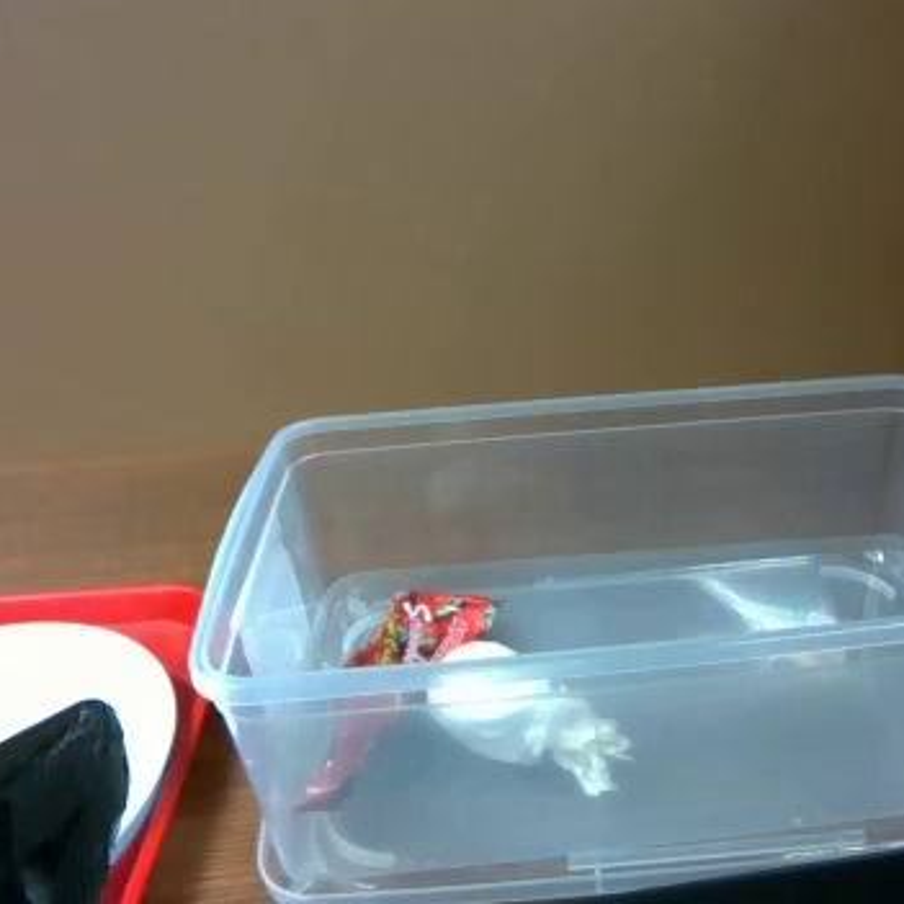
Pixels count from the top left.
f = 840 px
Centering the tool tip on the red wrapper at (439, 619) calls for a sideways translation of 4.2 cm to the left.
The approach-axis offset between the TCP and the red wrapper at (439, 619) is 24.9 cm.
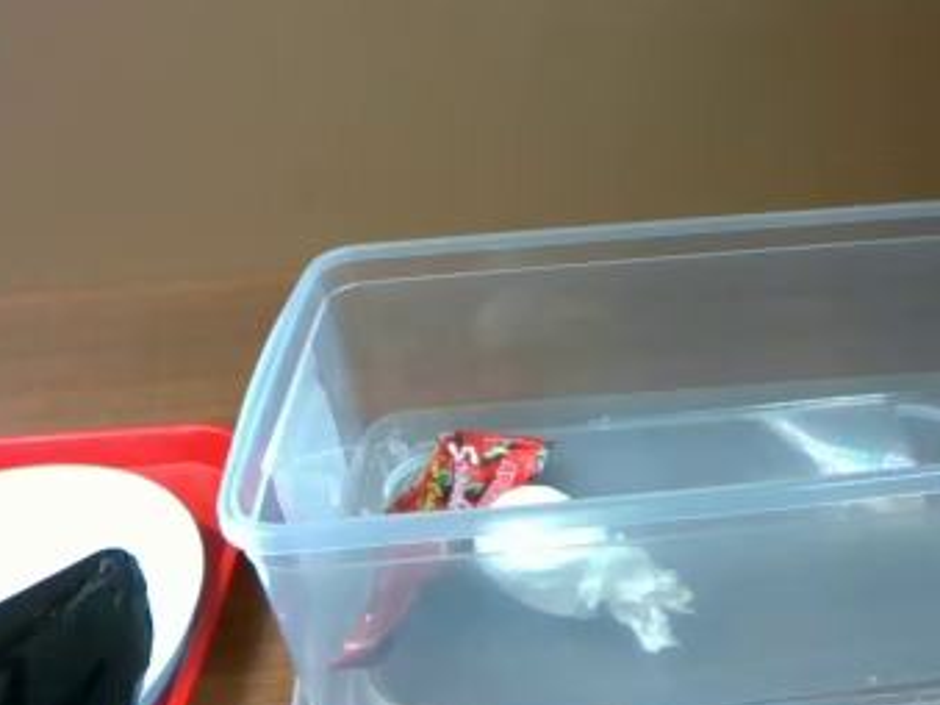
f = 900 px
Centering the tool tip on the red wrapper calls for a sideways translation of 4.2 cm to the left.
The approach-axis offset between the TCP and the red wrapper is 24.9 cm.
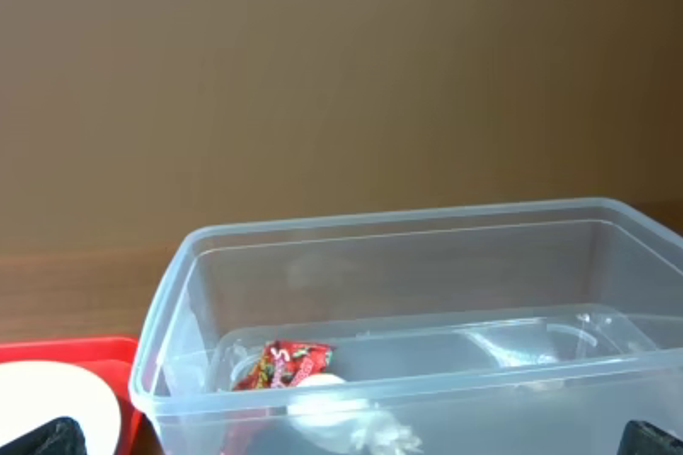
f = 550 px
Centering the tool tip on the red wrapper calls for a sideways translation of 4.2 cm to the left.
The approach-axis offset between the TCP and the red wrapper is 24.9 cm.
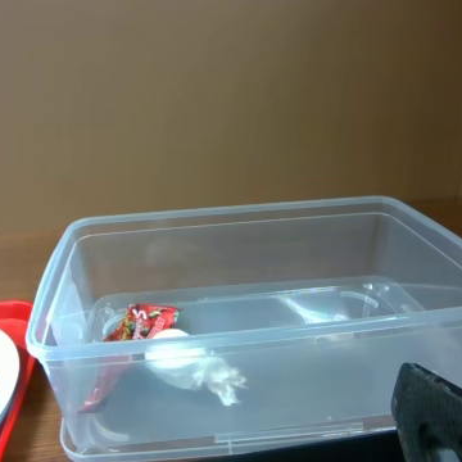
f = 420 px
Centering the tool tip on the red wrapper calls for a sideways translation of 4.4 cm to the left.
The approach-axis offset between the TCP and the red wrapper is 24.7 cm.
